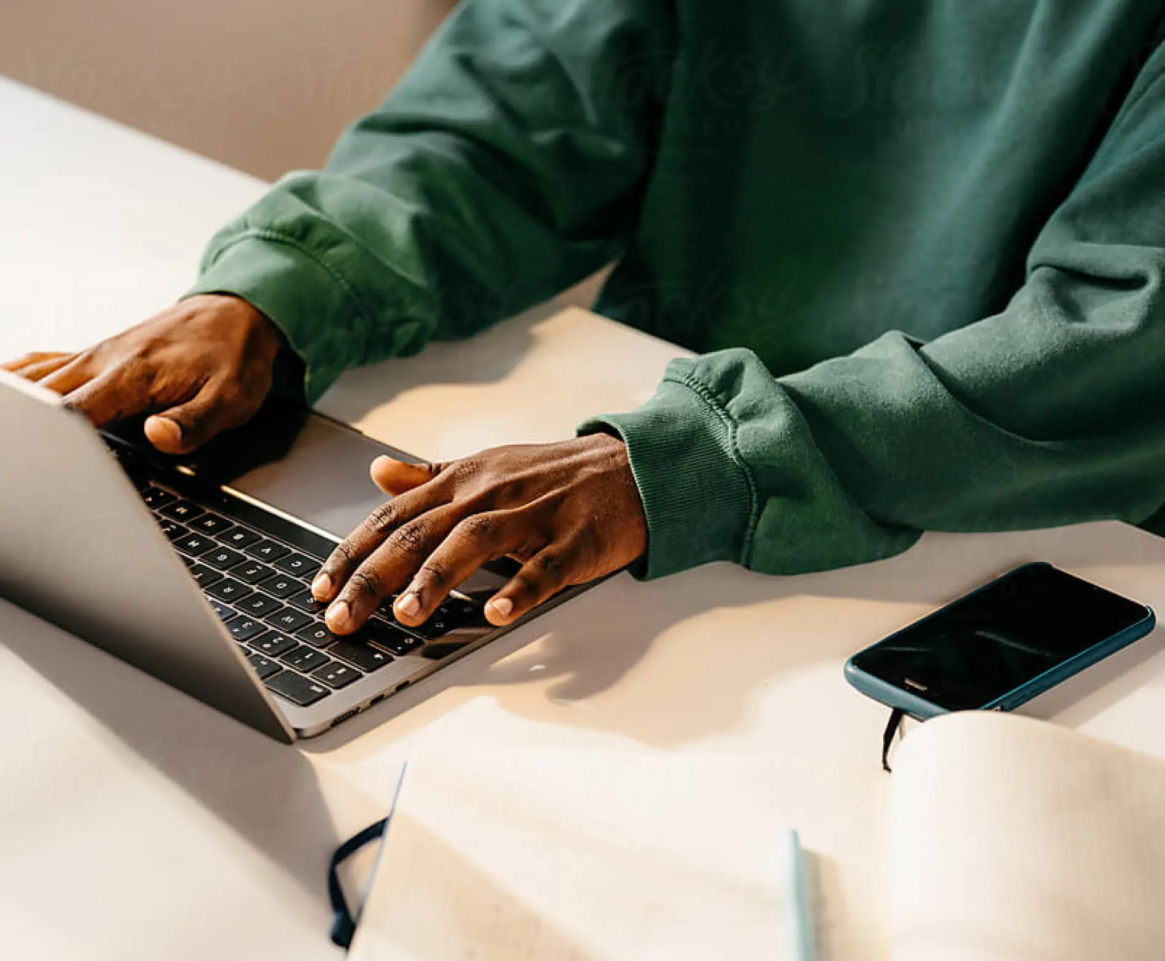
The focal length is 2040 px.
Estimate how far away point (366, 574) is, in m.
1.045
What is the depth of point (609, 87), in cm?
147.7
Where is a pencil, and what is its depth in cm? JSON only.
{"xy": [799, 904], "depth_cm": 87.4}
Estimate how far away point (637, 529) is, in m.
1.108
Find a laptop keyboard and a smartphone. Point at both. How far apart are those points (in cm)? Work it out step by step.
Laptop keyboard: pixel (286, 605), depth ≈ 104.9 cm
Smartphone: pixel (1000, 644), depth ≈ 105.3 cm
Gap across the image ≈ 36.9 cm
Depth gap = 105.3 − 104.9 = 0.4 cm
Straight-line distance = √(gap across the image² + depth gap²) = √(36.9² + 0.4²) = 36.9 cm
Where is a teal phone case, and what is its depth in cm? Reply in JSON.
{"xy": [1010, 695], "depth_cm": 101.1}
